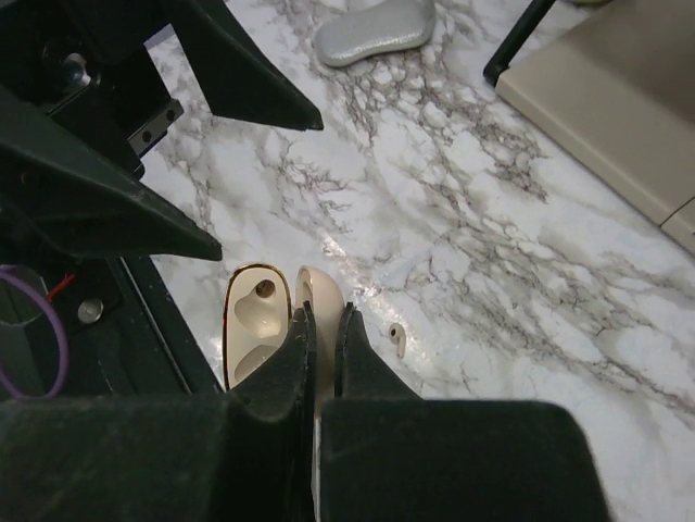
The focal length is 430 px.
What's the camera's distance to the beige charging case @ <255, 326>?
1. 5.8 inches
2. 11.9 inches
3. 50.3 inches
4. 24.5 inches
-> 1
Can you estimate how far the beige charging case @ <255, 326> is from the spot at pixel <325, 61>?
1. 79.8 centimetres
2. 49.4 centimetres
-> 2
